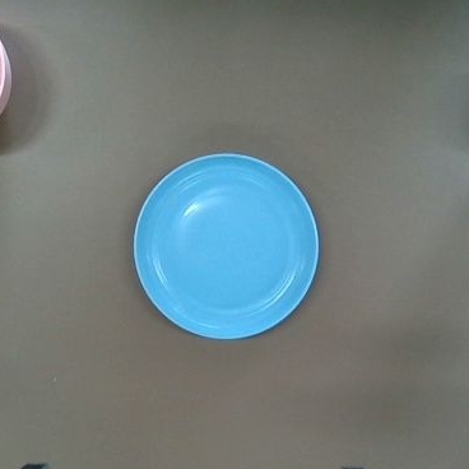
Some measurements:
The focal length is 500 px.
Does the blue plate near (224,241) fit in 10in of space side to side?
Yes.

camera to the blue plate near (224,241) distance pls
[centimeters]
54.9

